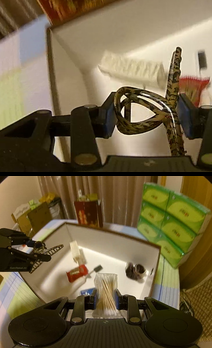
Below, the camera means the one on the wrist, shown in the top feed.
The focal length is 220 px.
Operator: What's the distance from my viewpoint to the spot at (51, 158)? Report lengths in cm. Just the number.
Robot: 6.7
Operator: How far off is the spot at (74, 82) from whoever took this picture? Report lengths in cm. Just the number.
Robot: 28.9
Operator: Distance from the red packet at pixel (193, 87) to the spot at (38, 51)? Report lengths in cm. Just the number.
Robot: 30.4
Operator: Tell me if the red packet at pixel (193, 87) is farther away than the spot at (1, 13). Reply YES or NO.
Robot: NO
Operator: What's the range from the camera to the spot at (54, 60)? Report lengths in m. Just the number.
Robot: 0.246
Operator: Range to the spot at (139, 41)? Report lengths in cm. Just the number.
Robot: 32.5
